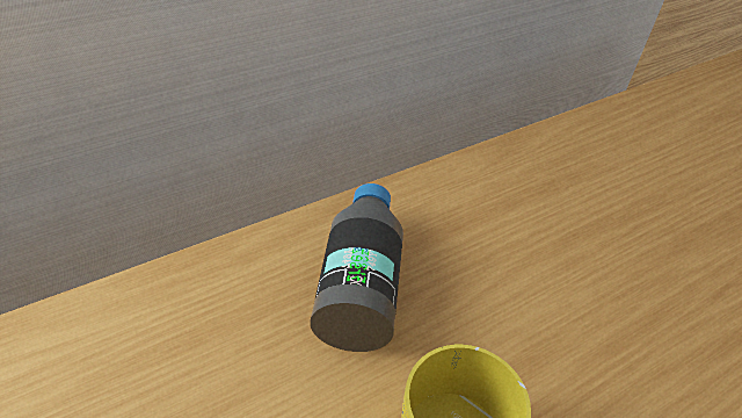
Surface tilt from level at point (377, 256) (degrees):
24°
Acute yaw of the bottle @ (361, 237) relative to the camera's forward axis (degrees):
4°
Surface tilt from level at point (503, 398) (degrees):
88°
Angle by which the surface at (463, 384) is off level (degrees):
87°
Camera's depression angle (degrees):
45°
